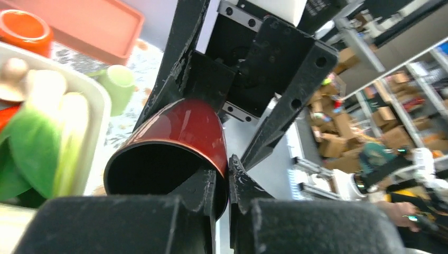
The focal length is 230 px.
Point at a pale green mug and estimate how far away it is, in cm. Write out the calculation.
Location: (115, 79)
Endpoints: (106, 68), (127, 104)
Apparent size = sqrt((127 - 106)^2 + (104 - 68)^2) = 42 px
Actual size ≈ 8.6 cm
Distance = focal length * actual size / apparent size = 230 * 8.6 / 42 = 47.1 cm
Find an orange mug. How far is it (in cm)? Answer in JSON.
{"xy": [25, 31], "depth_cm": 41.1}
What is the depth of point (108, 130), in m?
0.503
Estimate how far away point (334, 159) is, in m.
2.851
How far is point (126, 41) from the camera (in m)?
0.646
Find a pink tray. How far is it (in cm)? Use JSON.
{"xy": [97, 26], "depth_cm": 60.8}
